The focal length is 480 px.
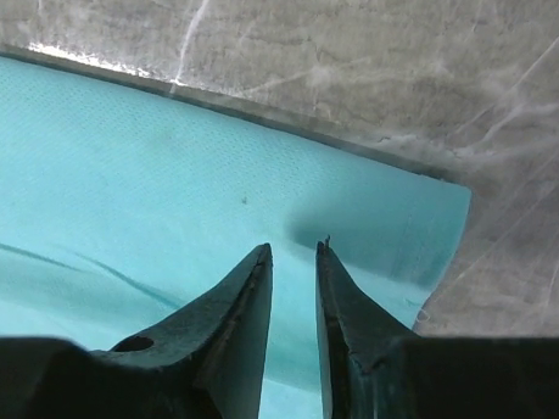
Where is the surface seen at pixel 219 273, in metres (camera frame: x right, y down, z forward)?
(-0.024, 0.026, 0.197)

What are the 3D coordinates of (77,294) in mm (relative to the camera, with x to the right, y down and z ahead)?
(-91, 38, 222)

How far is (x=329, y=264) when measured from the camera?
12.7cm

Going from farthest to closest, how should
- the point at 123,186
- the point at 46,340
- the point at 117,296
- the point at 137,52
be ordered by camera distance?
the point at 117,296
the point at 123,186
the point at 137,52
the point at 46,340

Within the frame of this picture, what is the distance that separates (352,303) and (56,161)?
141 mm

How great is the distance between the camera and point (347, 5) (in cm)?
13.7

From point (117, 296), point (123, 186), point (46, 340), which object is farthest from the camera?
point (117, 296)

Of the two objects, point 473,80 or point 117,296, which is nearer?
point 473,80

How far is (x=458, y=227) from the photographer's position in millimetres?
160

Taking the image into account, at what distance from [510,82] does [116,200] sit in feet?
0.482

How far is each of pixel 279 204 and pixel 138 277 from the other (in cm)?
7.7

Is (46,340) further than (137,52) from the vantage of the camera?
No

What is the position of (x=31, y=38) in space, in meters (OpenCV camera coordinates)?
(-0.085, -0.059, 0.167)

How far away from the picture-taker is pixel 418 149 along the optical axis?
0.152 meters

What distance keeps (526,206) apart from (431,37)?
64 mm

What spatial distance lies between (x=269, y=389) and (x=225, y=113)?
13.1 cm

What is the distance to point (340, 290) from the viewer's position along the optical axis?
0.349 ft

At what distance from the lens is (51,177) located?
19.3 centimetres

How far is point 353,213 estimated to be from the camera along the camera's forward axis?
0.167 m

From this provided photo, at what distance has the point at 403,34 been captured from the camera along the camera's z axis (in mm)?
137

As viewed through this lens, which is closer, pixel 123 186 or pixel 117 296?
pixel 123 186

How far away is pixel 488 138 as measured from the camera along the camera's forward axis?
0.476 ft

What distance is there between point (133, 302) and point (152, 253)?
1.21 inches
